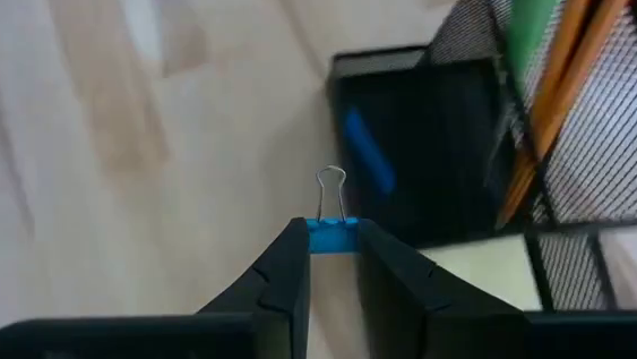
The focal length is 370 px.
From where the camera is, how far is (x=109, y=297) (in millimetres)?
200

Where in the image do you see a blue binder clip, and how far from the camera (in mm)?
(330,233), 105 mm

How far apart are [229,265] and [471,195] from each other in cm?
14.3

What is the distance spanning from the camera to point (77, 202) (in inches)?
8.16

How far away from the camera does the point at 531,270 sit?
21.0cm

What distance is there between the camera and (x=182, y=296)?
0.202 metres

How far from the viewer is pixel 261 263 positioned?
7.5cm

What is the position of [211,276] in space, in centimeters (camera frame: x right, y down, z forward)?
(-6.0, 5.4, 20.4)

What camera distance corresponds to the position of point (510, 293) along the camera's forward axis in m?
0.208

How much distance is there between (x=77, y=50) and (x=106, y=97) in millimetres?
38

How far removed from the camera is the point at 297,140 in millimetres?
219

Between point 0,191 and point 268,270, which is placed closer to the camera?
point 268,270

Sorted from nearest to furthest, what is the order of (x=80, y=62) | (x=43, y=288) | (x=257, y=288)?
(x=257, y=288)
(x=43, y=288)
(x=80, y=62)

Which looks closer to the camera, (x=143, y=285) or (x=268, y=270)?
(x=268, y=270)

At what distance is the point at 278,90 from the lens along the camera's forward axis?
0.223 metres

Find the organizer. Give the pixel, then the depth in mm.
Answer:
[420, 155], 216 mm

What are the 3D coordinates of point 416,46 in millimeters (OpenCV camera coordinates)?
(55, -75, 209)

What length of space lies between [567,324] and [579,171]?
23.0 centimetres

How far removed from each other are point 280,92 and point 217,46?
0.162 feet
